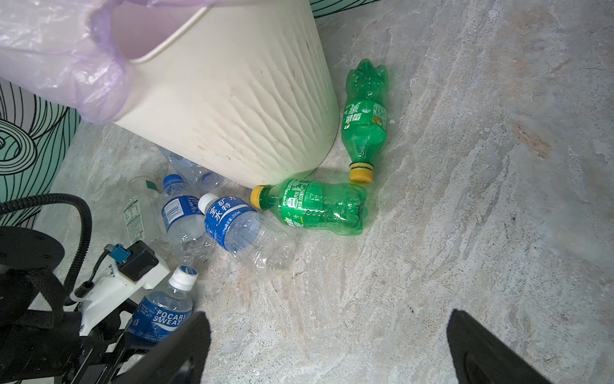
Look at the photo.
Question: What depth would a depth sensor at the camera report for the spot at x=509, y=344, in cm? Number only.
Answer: 22.5

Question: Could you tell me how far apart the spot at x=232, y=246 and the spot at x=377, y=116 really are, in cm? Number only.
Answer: 24.0

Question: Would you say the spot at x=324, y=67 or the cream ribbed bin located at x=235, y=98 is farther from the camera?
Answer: spot at x=324, y=67

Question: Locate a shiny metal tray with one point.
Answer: shiny metal tray not visible

